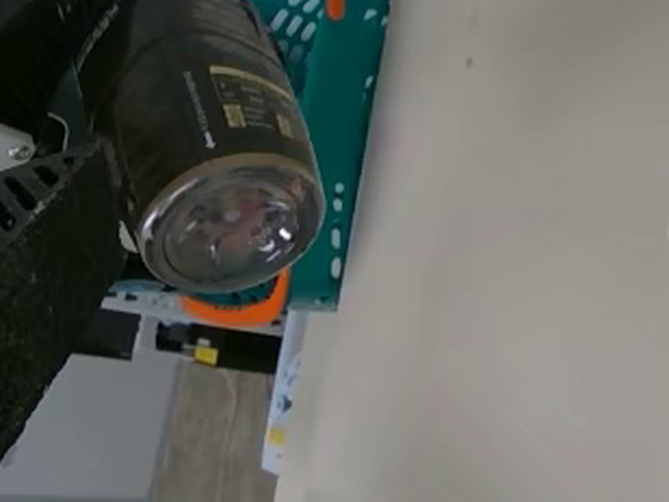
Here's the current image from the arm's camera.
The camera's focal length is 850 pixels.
How far back from the lens is the surface at 243,345?
Estimated at 1.538 m.

Need to know how much deeper the surface at 492,258 is than the surface at 98,193.
Around 0.448 m, I think.

Please tell me whether the surface at 486,48 or the surface at 68,327 is farther from the camera.
I'd go with the surface at 486,48.

Figure out the depth difference between the surface at 159,375 and the closer surface at 451,498
Approximately 2.457 m.

If you stretched a string from the surface at 98,193 straight to the surface at 486,48, how long would it be?
approx 0.536 m

Estimate, in the real 3D scene, the distance from the surface at 492,258 to the surface at 159,375.
Around 2.576 m.

